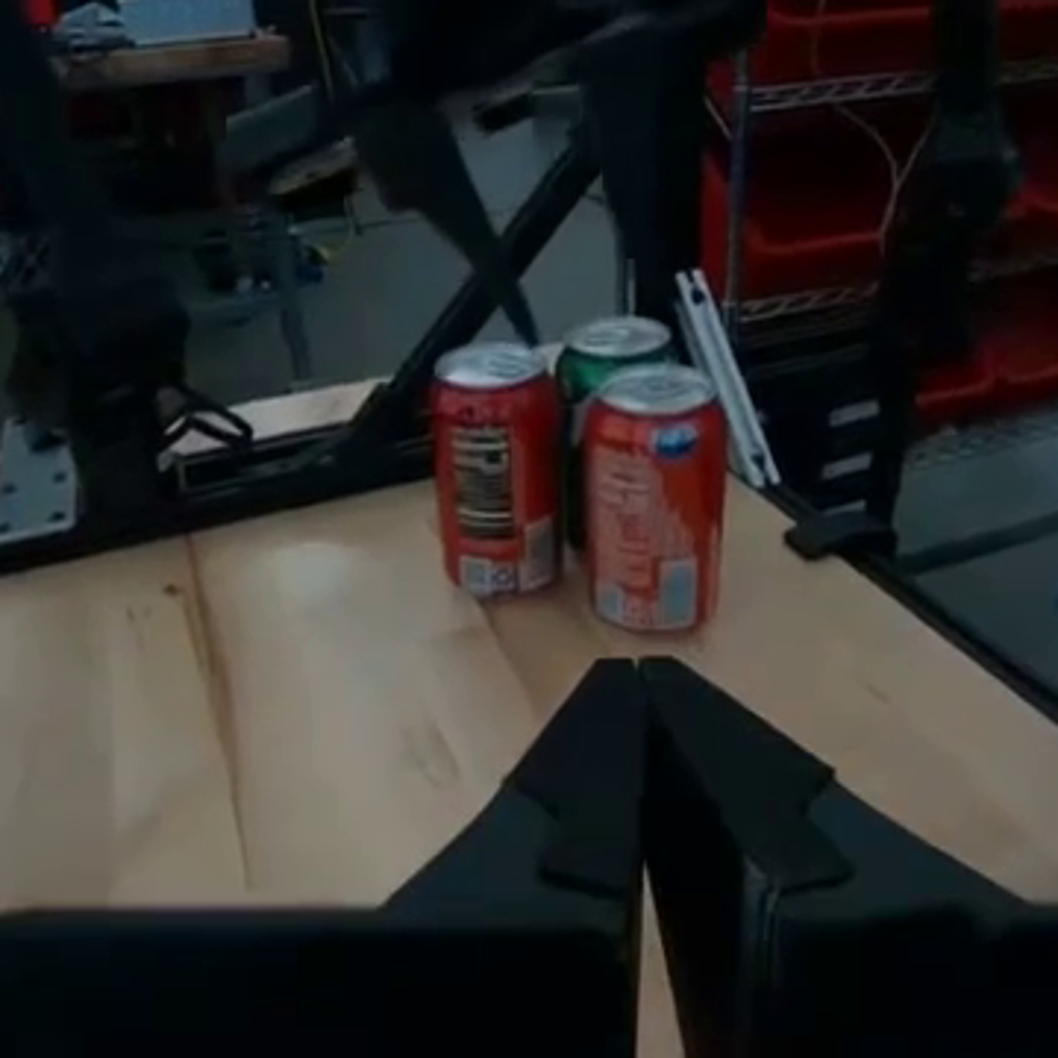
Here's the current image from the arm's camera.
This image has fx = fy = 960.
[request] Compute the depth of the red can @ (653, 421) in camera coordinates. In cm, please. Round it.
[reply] 41 centimeters
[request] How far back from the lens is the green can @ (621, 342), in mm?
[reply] 479 millimeters
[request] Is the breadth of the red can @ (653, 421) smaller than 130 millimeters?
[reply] yes
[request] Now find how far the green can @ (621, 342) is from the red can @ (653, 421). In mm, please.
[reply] 80 millimeters
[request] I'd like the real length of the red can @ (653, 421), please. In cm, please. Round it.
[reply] 13 centimeters
